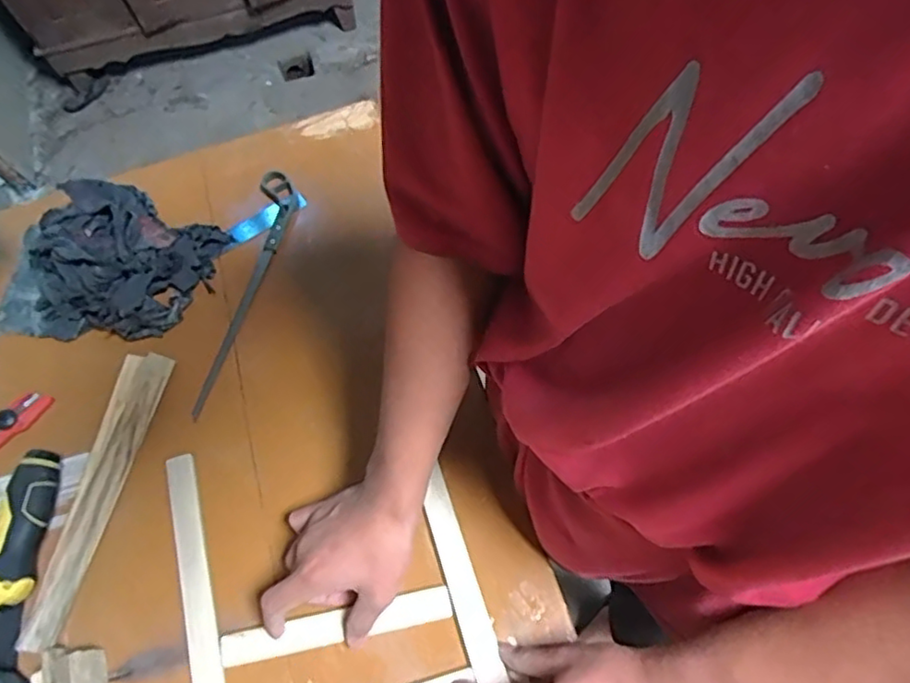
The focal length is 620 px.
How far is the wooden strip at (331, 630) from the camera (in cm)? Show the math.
Edge pixels: (221, 654), (450, 601)
Real size ≈ 20.8 cm
Size in pixels = √((450 - 221)² + (654 - 601)²) = 235 px
Distance from the camera = focal length × real size / size in pixels = 620 × 20.8 / 235 = 54.9 cm
